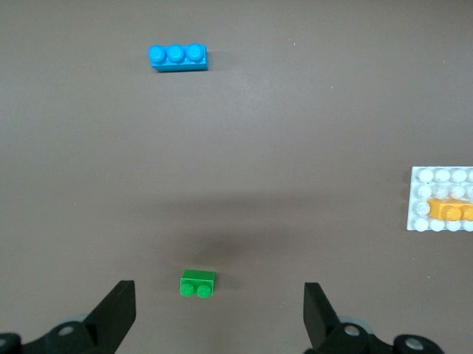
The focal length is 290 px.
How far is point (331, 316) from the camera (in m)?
0.114
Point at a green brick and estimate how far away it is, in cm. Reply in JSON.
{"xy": [198, 283], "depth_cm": 53.6}
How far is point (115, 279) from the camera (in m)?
0.576
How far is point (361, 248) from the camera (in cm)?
57.0
